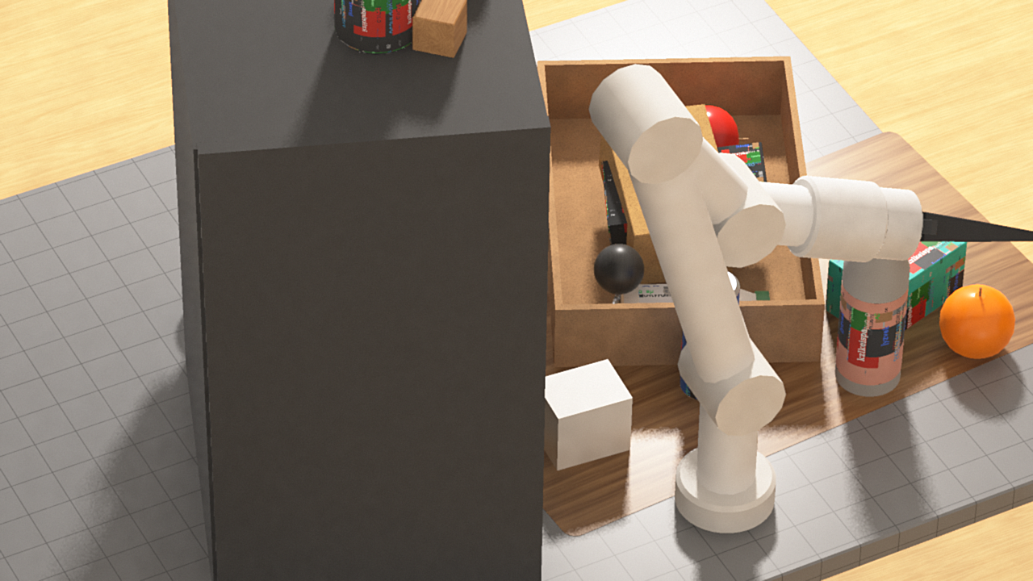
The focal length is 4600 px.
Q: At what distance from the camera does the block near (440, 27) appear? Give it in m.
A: 3.93m
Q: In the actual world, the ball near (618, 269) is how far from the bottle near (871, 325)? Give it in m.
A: 0.25m
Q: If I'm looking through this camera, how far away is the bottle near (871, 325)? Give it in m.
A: 4.38m
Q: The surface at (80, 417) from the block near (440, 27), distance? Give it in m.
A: 0.69m
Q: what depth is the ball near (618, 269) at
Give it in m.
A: 4.44m
